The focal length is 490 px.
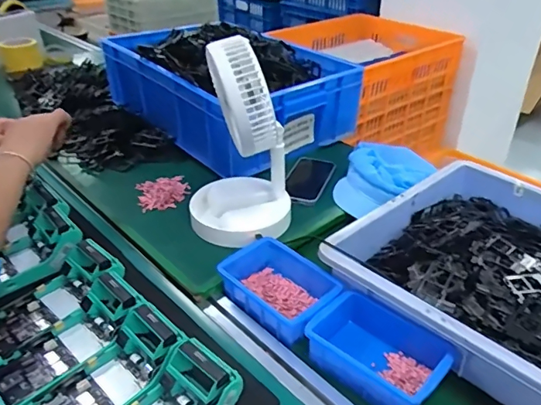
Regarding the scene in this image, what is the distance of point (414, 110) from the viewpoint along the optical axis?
1.47 meters

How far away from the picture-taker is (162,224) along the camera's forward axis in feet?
2.54

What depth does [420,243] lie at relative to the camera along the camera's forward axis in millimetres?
655

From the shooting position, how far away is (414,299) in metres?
0.54

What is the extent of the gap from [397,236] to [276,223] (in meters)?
0.18

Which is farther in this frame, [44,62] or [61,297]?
[44,62]

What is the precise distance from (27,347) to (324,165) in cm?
64.4

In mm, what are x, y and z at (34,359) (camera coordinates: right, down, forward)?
(-254, 169, 530)

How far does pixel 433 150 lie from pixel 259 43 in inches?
33.20

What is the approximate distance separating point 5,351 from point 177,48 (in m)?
0.58

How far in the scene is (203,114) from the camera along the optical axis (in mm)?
791

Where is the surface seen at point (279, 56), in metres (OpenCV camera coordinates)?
(0.018, -0.277, 0.920)

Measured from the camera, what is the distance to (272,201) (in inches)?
29.70

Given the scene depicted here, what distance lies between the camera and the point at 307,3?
1749mm

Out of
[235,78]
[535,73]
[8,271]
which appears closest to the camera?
[235,78]

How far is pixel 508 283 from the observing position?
1.905ft

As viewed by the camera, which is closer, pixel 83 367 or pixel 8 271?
pixel 83 367

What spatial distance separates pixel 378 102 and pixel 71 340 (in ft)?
3.33

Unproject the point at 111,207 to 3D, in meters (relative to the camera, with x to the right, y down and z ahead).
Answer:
(-0.266, 0.008, 0.825)

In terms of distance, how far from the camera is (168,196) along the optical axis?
31.66 inches

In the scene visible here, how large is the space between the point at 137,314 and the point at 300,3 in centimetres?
152.7

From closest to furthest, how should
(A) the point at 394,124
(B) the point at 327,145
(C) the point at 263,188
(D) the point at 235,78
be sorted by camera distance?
(D) the point at 235,78
(C) the point at 263,188
(B) the point at 327,145
(A) the point at 394,124

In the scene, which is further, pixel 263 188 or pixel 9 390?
pixel 263 188
